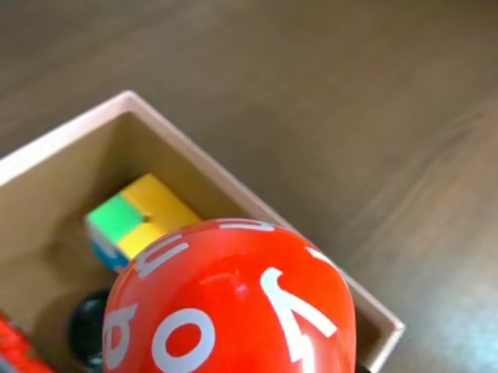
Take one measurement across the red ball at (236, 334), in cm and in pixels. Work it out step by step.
Physical size ≈ 4.5 cm
Edge pixels: (104, 335), (355, 334)
Apparent size = √((355 − 104)² + (335 − 334)²) = 251 px
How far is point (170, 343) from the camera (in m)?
0.068
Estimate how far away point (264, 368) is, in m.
0.065
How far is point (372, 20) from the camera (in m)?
0.497
